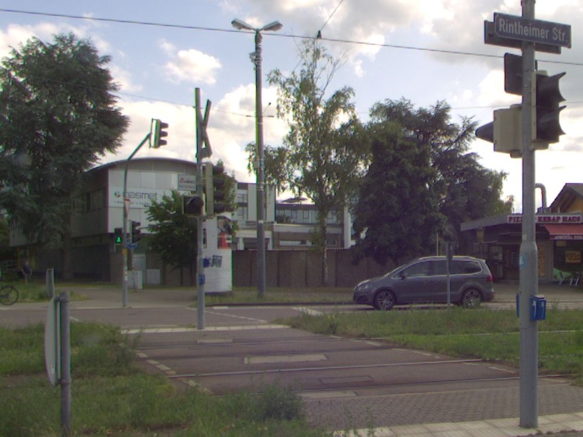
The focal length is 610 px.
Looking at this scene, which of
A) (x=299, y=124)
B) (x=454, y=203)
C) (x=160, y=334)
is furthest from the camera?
(x=454, y=203)

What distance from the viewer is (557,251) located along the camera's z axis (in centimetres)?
4126

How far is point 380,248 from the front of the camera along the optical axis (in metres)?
31.3

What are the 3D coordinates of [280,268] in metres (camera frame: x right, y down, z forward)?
(-0.58, 3.10, 39.33)

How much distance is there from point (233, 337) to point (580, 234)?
25.3 m

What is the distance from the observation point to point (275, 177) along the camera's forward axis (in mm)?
32664

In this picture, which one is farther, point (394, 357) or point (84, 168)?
point (84, 168)

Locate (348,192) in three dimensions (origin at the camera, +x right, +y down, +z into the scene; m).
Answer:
(3.12, -1.36, 33.05)

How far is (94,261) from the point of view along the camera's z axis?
2136 inches

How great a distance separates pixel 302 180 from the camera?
3465cm

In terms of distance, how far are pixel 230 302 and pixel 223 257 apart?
5.09 m

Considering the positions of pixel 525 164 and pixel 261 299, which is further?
pixel 261 299

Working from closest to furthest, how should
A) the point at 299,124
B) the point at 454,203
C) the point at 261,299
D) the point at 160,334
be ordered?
the point at 160,334, the point at 261,299, the point at 299,124, the point at 454,203

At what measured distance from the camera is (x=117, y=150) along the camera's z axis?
160ft

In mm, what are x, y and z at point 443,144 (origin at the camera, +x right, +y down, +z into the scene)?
(15949, -7489, 62146)

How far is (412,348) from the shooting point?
34.3ft

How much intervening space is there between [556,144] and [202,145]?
10.4 meters

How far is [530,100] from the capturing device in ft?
16.7

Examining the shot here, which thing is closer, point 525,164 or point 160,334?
point 525,164

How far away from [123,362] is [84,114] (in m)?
41.1

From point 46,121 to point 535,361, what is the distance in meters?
44.3

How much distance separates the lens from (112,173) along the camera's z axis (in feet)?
163

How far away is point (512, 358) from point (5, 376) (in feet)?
23.4
